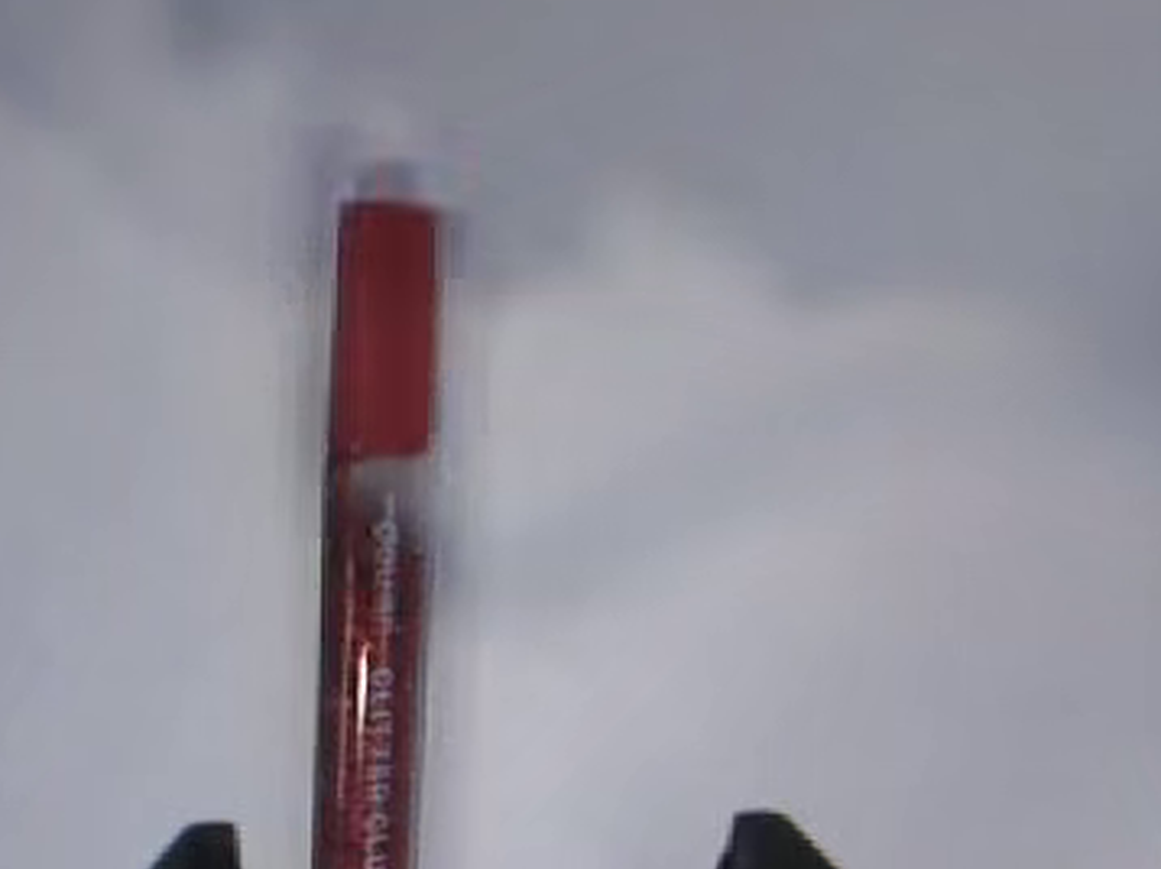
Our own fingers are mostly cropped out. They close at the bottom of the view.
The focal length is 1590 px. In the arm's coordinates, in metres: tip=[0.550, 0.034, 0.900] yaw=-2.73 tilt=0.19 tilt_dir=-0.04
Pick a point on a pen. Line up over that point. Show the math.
Pen: pixel (374, 724)
Where the gripper would land: (587, 461)
Offset right in the picture ≈ -0.027 m
Offset up in the picture ≈ -0.034 m
Picture right, in the arm's axes = (cos(yaw), sin(yaw)) = (cos(-2.73), sin(-2.73)) = (-0.916, -0.400)
Picture up, in the arm's axes = (-sin(yaw), cos(yaw)) = (0.400, -0.916)
Move = offset right × picture right + offset up × picture up = -0.027 × (-0.916, -0.400) + (-0.034) × (0.400, -0.916) = (0.011, 0.042) m
Target = tip + move = (0.550, 0.034) + (0.011, 0.042) = (0.561, 0.076) m
Distance to move = √(0.011² + 0.042²) = 0.043 m
Lined up before moving (within 0.02 m)? 0.043 ≥ 0.02, so no
